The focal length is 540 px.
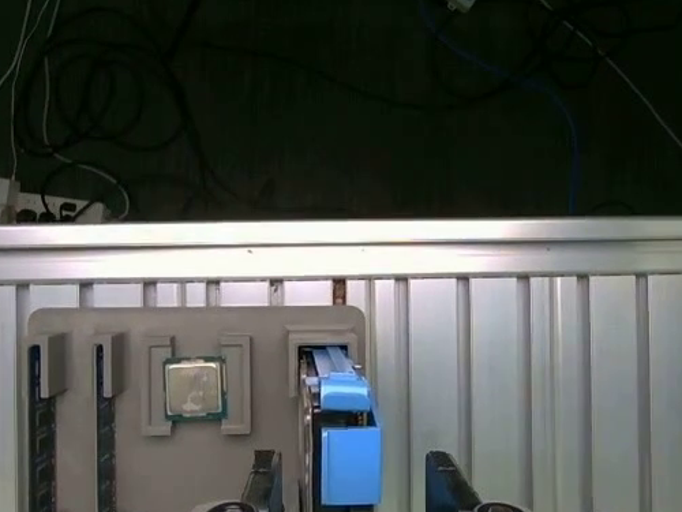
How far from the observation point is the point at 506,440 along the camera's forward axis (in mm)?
349

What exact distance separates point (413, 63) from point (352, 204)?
341 mm

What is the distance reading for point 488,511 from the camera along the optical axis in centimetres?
11.0

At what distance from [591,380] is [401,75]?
3.184 feet

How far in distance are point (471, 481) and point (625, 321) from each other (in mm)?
145

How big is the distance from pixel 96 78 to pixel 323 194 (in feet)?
1.837

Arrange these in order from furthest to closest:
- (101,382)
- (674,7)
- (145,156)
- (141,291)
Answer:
1. (674,7)
2. (145,156)
3. (141,291)
4. (101,382)

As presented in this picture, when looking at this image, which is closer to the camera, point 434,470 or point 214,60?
point 434,470

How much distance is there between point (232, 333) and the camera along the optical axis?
32.8cm

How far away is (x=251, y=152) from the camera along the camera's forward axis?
46.21 inches

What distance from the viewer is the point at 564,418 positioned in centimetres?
35.2

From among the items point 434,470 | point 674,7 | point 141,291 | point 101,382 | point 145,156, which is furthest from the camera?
point 674,7

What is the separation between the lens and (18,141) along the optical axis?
1155 millimetres

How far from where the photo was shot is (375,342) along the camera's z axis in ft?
1.130

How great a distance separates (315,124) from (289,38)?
0.197m

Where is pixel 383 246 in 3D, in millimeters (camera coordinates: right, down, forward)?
(27, -6, 348)

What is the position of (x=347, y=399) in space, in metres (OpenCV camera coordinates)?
(0.002, 0.049, 0.183)

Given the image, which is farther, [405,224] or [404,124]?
[404,124]

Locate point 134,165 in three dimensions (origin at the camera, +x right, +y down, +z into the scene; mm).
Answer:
(-450, -196, 1161)

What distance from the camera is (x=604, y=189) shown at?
122.2 centimetres

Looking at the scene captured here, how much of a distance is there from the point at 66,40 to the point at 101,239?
105.2 cm

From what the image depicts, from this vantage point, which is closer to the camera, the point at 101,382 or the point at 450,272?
the point at 101,382

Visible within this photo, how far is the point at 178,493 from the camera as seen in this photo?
326 mm
